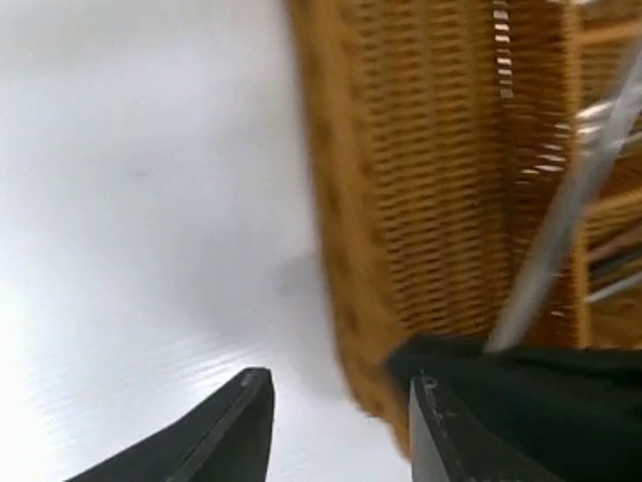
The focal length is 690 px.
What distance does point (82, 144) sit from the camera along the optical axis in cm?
28.0

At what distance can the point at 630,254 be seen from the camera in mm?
447

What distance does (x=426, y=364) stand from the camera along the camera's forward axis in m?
0.196

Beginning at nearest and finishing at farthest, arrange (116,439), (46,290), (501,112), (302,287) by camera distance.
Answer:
(46,290) < (116,439) < (302,287) < (501,112)

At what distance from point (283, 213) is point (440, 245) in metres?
0.093

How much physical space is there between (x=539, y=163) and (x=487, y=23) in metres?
0.077

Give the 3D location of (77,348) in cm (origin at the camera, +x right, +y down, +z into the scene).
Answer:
(-10.2, 4.5, 29.0)

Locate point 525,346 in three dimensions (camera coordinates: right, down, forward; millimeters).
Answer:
(60, 31, 197)

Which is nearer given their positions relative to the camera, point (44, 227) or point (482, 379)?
point (482, 379)

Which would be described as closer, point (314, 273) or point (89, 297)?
point (89, 297)

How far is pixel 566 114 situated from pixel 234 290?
17.9 cm

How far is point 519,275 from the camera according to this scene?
388 millimetres

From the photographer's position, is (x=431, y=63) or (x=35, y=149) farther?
(x=431, y=63)

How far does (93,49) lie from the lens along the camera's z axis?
27.7cm

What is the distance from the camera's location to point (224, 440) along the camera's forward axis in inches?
4.11

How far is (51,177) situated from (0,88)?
0.036 m

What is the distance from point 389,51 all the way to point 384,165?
53 mm

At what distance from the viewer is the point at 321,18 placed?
0.259m

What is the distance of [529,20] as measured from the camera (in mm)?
337

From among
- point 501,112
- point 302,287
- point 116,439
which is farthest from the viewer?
point 501,112

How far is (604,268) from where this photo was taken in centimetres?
43.5

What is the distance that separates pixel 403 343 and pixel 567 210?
174mm

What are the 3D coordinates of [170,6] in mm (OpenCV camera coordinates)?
(-60, -93, 289)
